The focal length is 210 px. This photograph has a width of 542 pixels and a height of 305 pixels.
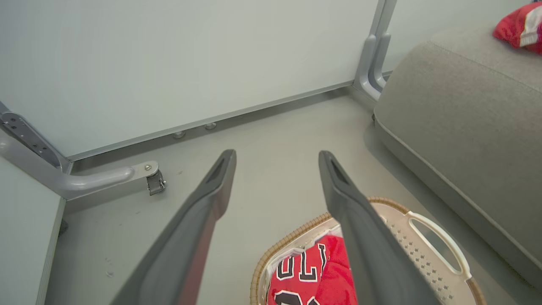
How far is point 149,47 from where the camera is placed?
41.3cm

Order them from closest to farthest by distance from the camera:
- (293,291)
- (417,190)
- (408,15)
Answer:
(293,291), (417,190), (408,15)

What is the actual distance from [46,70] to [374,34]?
0.814m

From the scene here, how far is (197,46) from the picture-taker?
1.476ft

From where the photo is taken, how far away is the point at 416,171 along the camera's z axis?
478 millimetres

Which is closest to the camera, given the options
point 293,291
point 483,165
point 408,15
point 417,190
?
point 293,291

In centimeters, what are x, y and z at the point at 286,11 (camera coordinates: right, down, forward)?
(3.6, -31.5, 47.9)

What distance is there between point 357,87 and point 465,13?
0.488 metres

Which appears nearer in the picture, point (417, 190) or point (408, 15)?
point (417, 190)

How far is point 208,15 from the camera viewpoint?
16.47 inches

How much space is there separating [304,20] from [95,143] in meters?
0.603

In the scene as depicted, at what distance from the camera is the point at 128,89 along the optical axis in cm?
45.0

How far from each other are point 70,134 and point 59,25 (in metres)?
0.242

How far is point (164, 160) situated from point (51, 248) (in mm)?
291

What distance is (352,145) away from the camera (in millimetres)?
613

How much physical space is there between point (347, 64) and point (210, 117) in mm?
466

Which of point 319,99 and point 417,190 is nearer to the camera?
point 417,190

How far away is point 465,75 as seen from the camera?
0.340 metres

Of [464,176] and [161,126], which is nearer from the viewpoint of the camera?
[464,176]

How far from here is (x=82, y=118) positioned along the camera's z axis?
448 millimetres

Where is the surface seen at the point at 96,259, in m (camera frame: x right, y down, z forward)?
(-0.360, 0.236, 0.409)

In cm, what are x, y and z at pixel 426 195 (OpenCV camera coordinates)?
(38.1, 12.1, 49.8)

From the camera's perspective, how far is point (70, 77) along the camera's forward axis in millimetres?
388
